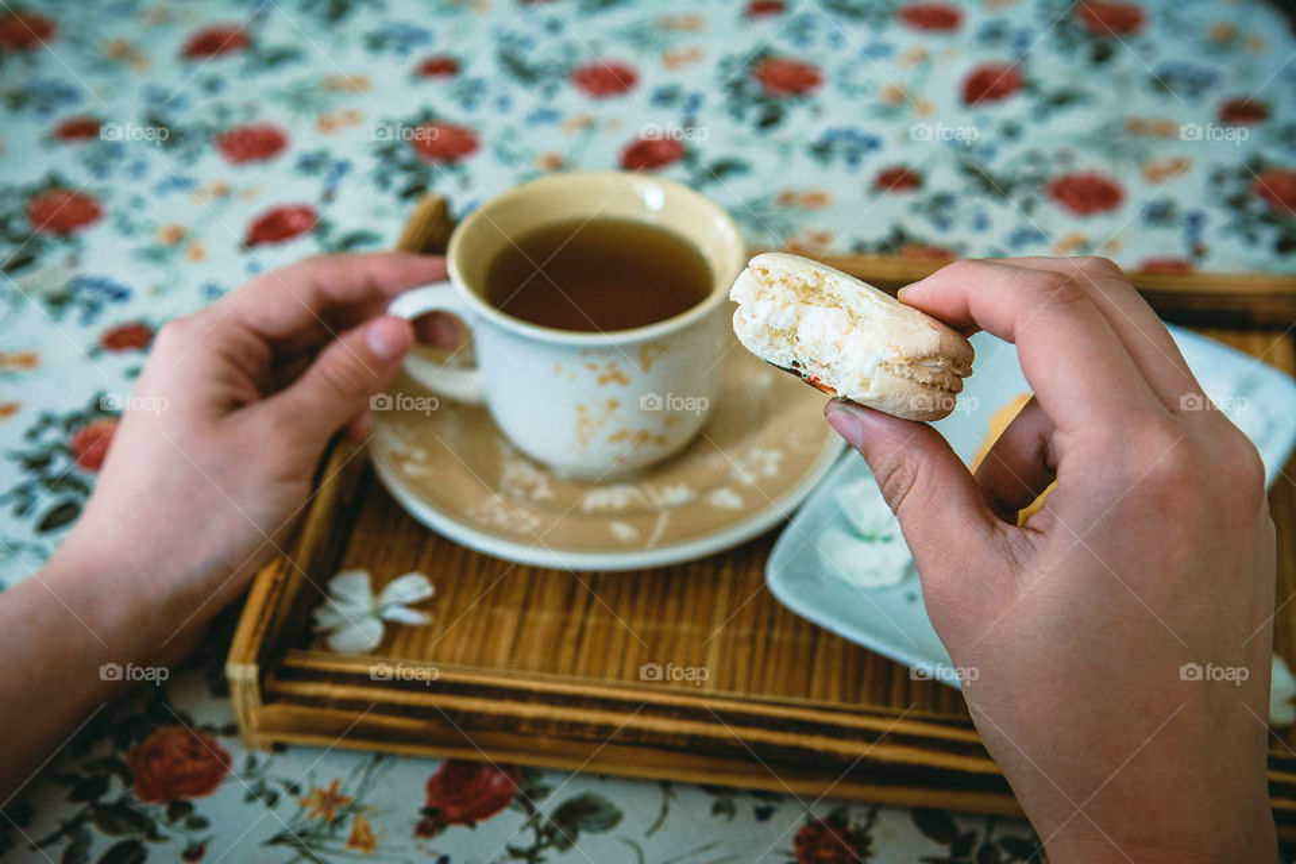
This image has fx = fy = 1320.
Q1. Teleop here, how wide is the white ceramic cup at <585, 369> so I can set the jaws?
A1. Side to side, the width of the white ceramic cup at <585, 369> is about 9.7 cm.

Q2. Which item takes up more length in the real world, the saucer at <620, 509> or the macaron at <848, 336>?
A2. Between the macaron at <848, 336> and the saucer at <620, 509>, the bigger item is the saucer.

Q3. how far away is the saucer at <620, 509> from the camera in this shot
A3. The depth at the saucer at <620, 509> is 38.9 cm.

